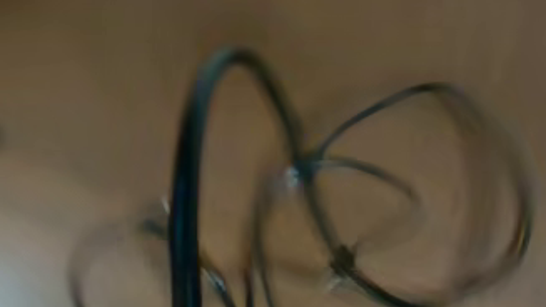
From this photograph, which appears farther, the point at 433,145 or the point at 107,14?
the point at 107,14

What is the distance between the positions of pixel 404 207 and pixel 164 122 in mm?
201

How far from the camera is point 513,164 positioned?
0.405 metres

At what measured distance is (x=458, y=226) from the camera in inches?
15.94

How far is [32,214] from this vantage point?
457mm

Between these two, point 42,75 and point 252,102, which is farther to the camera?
point 42,75

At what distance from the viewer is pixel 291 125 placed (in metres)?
0.432

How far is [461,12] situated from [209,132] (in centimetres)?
20.9

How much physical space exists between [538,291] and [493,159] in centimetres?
9.3

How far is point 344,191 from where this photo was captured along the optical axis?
1.377 feet

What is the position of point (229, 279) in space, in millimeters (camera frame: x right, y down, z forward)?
(-35, 99, 423)

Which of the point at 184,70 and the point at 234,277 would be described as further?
the point at 184,70

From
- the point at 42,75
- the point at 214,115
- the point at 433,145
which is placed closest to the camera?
the point at 433,145

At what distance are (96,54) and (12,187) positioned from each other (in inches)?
5.64

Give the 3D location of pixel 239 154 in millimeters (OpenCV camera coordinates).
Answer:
(-28, 1, 436)

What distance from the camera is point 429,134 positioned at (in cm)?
41.6

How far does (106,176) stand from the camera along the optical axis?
0.451m

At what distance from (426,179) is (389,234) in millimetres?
48

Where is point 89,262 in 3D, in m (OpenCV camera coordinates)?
(-0.157, 0.093, 0.443)

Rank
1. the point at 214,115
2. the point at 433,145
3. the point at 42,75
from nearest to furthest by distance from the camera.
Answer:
the point at 433,145 < the point at 214,115 < the point at 42,75

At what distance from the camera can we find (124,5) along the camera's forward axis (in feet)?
1.539

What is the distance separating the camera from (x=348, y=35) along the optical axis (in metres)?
0.435

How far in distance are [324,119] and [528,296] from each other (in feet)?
0.606
